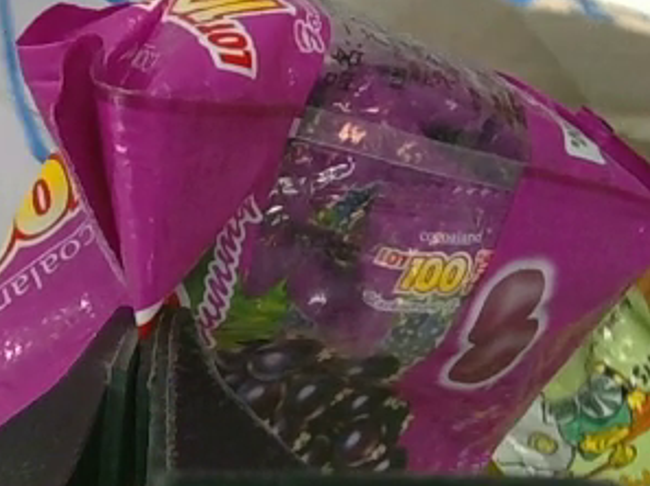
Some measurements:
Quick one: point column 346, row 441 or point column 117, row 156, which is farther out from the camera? Point column 346, row 441
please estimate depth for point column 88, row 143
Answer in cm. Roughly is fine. 12 centimeters
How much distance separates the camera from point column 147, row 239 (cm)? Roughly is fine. 12 centimeters
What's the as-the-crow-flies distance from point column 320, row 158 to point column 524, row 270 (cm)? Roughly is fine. 5 centimeters
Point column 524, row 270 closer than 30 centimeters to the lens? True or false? True
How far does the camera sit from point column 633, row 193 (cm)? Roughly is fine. 18 centimeters
